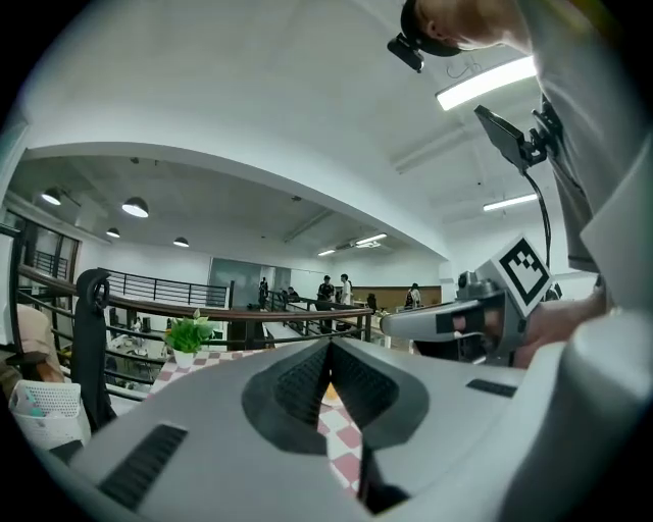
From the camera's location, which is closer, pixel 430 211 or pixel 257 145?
pixel 257 145

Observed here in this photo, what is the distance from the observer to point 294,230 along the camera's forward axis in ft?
18.449

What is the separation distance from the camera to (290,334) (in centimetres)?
351.5

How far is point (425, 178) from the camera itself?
2666 mm

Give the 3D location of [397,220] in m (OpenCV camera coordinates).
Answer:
(1.139, -0.646, 2.257)

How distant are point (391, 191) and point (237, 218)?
4874 millimetres

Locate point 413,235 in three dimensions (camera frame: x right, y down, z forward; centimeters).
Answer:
(158.8, -47.6, 251.8)

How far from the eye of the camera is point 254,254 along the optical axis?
564.6 centimetres

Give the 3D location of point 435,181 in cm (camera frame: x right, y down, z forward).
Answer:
(237.9, -173.0, 268.9)

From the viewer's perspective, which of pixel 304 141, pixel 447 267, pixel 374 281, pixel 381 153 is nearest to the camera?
pixel 304 141

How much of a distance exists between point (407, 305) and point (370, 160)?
12.824ft

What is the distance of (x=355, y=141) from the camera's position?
1.995 m

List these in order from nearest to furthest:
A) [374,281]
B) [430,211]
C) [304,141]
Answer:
[304,141] → [430,211] → [374,281]

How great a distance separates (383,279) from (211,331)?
5350 mm

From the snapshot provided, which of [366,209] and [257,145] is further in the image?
[366,209]

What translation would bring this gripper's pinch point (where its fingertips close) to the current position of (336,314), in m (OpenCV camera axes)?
(0.096, 0.472, 1.346)

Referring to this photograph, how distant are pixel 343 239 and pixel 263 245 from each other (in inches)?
125.33

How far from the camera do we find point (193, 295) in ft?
15.401

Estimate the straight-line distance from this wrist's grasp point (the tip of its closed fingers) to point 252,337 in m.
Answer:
1.193

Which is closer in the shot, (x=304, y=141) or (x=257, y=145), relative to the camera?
(x=257, y=145)

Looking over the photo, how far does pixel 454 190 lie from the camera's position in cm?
275.8

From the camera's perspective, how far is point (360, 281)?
5.851 metres

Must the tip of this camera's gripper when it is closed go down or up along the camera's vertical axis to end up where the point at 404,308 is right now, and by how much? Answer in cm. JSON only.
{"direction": "down", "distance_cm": 134.8}

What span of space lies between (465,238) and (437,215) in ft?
3.544

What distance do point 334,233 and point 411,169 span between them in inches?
137.36

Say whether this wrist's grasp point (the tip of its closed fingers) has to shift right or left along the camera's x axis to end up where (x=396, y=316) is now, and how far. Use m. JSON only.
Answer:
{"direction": "right", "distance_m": 0.064}

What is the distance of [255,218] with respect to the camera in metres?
4.824
